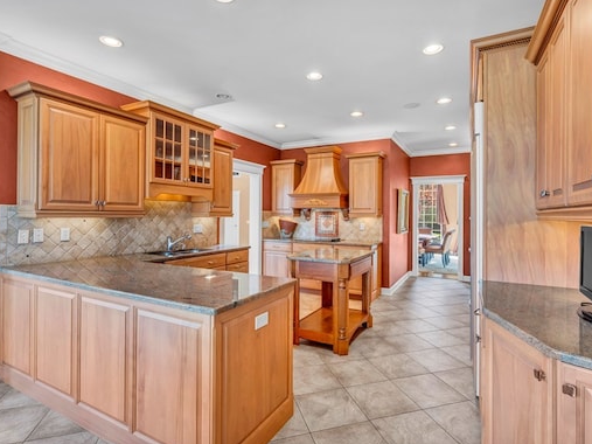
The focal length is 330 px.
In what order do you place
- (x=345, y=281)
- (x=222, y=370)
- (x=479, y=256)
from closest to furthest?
(x=222, y=370)
(x=479, y=256)
(x=345, y=281)

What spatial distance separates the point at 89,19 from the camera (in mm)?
2365

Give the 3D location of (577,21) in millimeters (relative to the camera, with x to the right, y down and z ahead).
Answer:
(1129, -803, 1284)

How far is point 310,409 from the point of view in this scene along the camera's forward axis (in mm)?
2271

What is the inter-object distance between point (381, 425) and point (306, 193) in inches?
158

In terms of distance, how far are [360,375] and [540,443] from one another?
1715mm

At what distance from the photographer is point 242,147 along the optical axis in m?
5.42

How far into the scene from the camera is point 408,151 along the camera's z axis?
662cm

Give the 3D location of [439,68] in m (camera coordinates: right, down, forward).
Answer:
(1.34, -1.43, 3.01)

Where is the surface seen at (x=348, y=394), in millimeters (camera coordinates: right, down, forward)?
(399, 1298, 2469)

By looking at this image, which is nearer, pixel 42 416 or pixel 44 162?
pixel 42 416

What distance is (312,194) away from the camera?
5.62m

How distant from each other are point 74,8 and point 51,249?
6.36 feet

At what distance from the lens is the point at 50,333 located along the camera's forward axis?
2197mm

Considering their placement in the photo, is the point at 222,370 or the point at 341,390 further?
the point at 341,390

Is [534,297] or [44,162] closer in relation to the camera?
[534,297]

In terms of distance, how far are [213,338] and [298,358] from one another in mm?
1826

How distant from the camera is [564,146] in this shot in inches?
56.4

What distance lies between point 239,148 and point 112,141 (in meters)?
2.47

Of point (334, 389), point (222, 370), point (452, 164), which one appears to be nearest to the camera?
point (222, 370)

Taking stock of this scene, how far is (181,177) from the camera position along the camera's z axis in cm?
365

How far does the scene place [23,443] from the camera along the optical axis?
76.7 inches

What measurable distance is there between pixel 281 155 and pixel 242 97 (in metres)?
2.54
